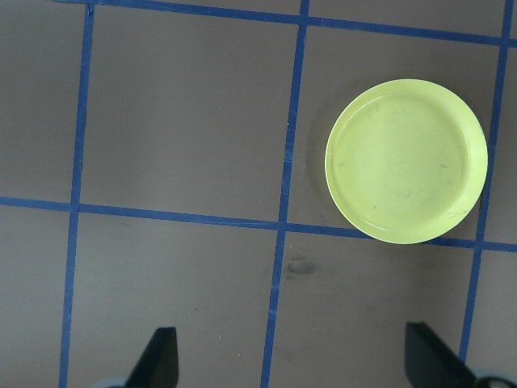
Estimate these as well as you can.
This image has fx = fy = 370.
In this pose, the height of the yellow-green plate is 1.5 centimetres.
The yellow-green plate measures 18.5 centimetres across.
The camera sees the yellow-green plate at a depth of 43.6 centimetres.
